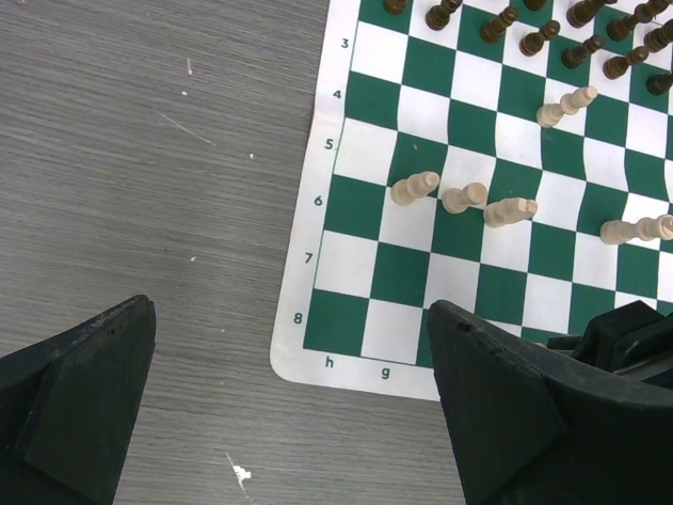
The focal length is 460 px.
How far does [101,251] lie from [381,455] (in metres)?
0.207

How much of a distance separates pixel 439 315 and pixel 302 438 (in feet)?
0.558

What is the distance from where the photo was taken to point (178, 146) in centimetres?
27.0

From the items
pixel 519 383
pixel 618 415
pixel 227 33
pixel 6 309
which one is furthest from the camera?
pixel 227 33

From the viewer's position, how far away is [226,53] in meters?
0.285

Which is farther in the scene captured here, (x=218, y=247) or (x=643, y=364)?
(x=218, y=247)

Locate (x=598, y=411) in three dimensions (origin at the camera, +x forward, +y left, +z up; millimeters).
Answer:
(69, -37, -23)

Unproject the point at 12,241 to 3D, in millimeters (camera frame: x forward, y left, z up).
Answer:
(238, 178, 6)

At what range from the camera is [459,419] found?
12.3cm

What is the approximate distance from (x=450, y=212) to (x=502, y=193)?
0.142ft

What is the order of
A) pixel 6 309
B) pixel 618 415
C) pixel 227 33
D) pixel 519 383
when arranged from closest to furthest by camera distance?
1. pixel 618 415
2. pixel 519 383
3. pixel 6 309
4. pixel 227 33

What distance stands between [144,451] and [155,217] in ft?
0.433

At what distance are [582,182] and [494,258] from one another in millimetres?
95

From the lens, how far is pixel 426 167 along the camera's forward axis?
1.031 ft

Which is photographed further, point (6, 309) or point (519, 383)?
point (6, 309)

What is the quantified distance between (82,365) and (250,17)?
0.866 ft

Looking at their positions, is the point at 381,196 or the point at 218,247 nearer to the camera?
the point at 218,247

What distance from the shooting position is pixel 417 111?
0.317m

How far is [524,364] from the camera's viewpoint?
92mm

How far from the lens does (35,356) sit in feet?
0.291

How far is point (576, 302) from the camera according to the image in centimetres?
33.8

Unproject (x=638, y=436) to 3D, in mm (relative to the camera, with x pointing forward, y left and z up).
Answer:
(61, -38, -23)

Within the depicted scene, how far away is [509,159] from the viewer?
0.334m
